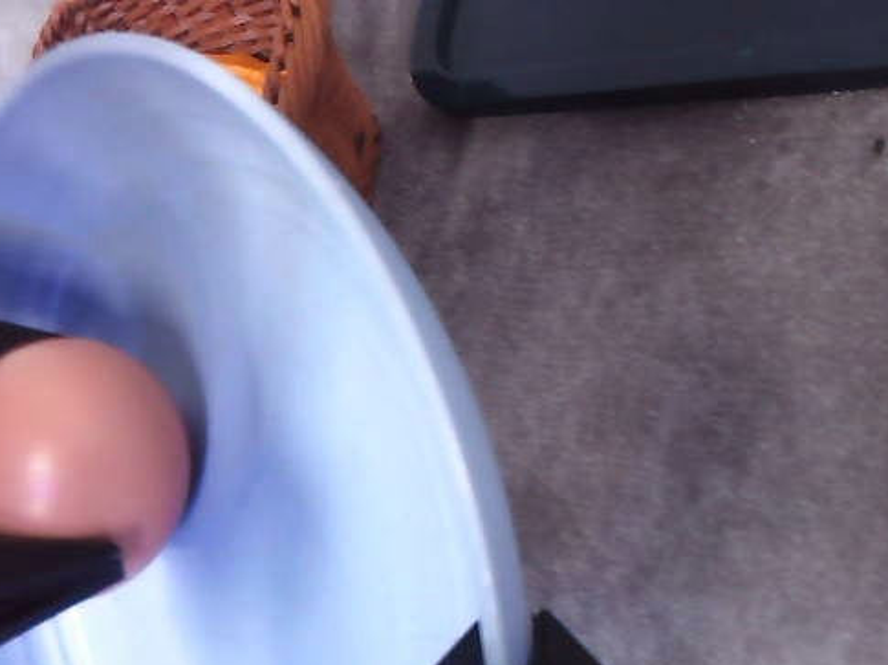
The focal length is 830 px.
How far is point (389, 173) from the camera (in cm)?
30.2
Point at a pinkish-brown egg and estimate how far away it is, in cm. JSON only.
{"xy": [64, 444], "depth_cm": 15.2}
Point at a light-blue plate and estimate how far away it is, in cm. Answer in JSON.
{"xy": [145, 211], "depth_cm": 16.7}
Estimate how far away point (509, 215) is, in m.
0.264
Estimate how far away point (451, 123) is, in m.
0.286
